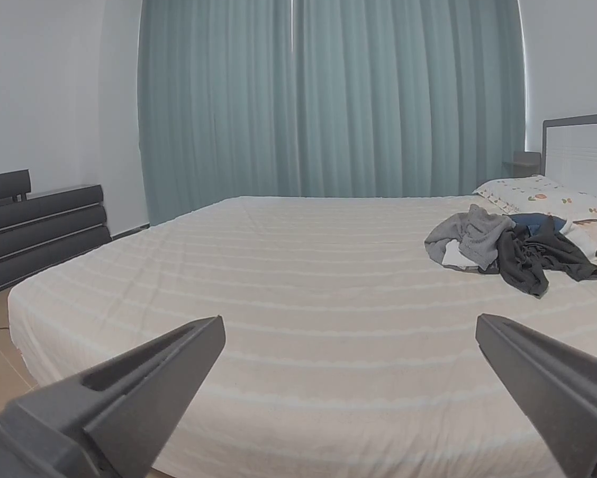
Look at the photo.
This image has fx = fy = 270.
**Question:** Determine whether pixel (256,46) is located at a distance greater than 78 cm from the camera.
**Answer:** Yes.

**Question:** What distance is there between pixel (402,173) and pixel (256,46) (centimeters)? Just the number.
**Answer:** 149.1

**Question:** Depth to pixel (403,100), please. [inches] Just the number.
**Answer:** 63.2

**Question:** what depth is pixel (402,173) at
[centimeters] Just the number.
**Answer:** 178.0

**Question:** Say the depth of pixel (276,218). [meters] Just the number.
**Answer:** 1.288

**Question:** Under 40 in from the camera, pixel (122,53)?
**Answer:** No.

